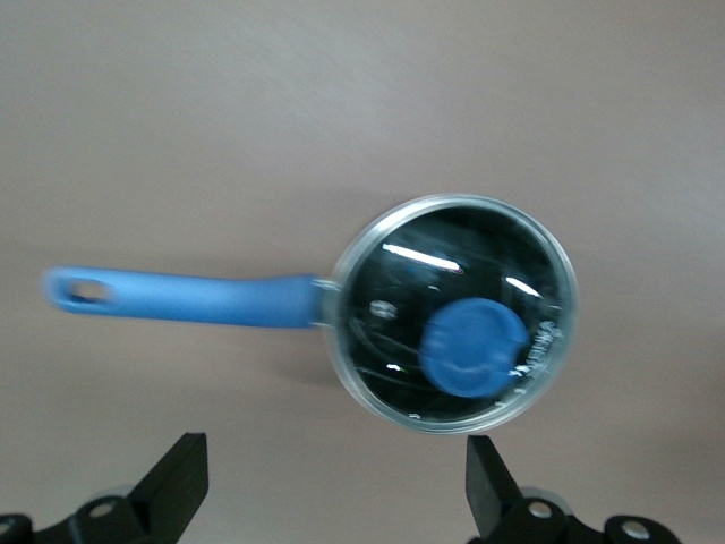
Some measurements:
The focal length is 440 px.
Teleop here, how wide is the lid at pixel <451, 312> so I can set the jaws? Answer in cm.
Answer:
approx. 16.9 centimeters
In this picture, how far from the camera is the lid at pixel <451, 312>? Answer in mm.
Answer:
approx. 256 millimeters
